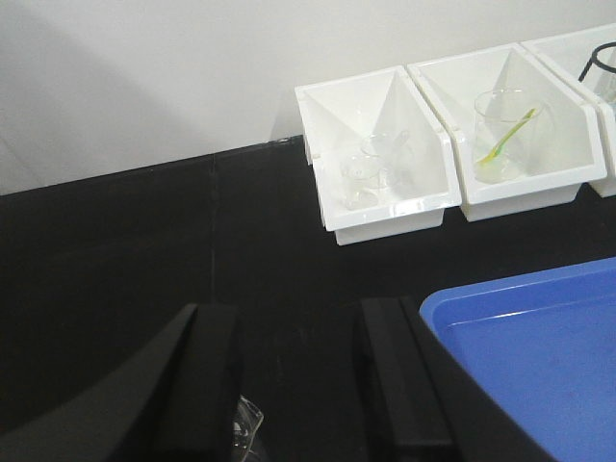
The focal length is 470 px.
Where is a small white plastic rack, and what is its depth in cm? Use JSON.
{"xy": [345, 111], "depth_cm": 67.9}
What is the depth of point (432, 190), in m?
0.552
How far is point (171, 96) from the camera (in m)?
0.705
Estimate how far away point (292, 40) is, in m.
0.671
